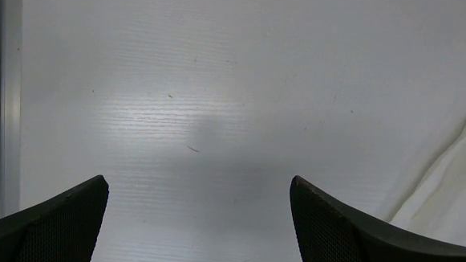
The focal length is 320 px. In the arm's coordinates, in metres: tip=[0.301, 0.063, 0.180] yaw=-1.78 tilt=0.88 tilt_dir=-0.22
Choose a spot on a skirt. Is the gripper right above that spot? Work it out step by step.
Skirt: pixel (441, 190)
Going straight down, the gripper lands at: (200, 160)
Offset right in the picture: about 0.247 m
Offset up in the picture: about -0.029 m
Picture right, in the arm's axes = (cos(yaw), sin(yaw)) = (cos(-1.78), sin(-1.78)) = (-0.208, -0.978)
Picture up, in the arm's axes = (-sin(yaw), cos(yaw)) = (0.978, -0.208)
Move = offset right * picture right + offset up * picture up = 0.247 * (-0.208, -0.978) + (-0.029) * (0.978, -0.208) = (-0.080, -0.236) m
Goal = tip + move = (0.301, 0.063) + (-0.080, -0.236) = (0.221, -0.173) m
Distance to move = sqrt((-0.080)^2 + (-0.236)^2) = 0.249 m
Lined up (within 0.02 m)? 0.249 >= 0.02, so no
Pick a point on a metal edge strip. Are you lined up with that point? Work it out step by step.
Metal edge strip: pixel (2, 86)
Going straight down, the gripper lands at: (200, 160)
Offset right in the picture: about -0.208 m
Offset up in the picture: about 0.075 m
Picture right, in the arm's axes = (cos(yaw), sin(yaw)) = (cos(-1.78), sin(-1.78)) = (-0.208, -0.978)
Picture up, in the arm's axes = (-sin(yaw), cos(yaw)) = (0.978, -0.208)
Move = offset right * picture right + offset up * picture up = -0.208 * (-0.208, -0.978) + 0.075 * (0.978, -0.208) = (0.117, 0.188) m
Goal = tip + move = (0.301, 0.063) + (0.117, 0.188) = (0.418, 0.251) m
Distance to move = sqrt(0.117^2 + 0.188^2) = 0.221 m
Lined up (within 0.02 m)? 0.221 >= 0.02, so no
